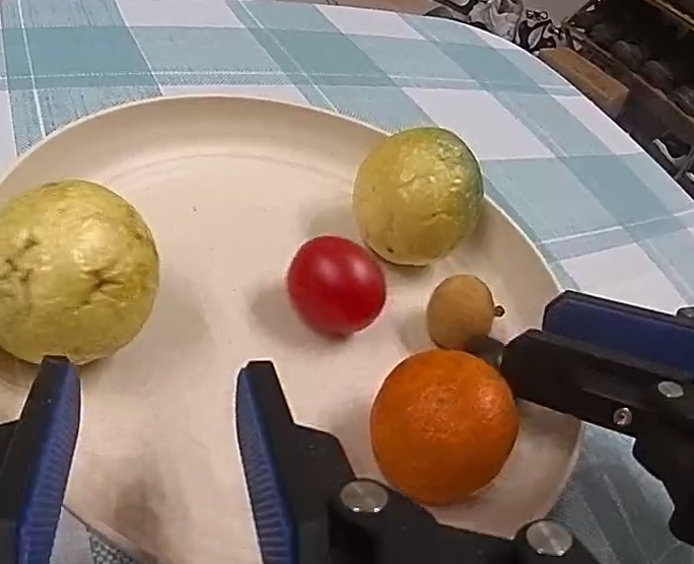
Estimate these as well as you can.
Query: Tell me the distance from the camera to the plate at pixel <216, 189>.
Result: Along the camera's viewing axis, the plate at pixel <216, 189> is 27.0 cm out.
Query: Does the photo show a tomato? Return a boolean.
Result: True
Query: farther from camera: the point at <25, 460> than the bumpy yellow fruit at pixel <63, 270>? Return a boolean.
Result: False
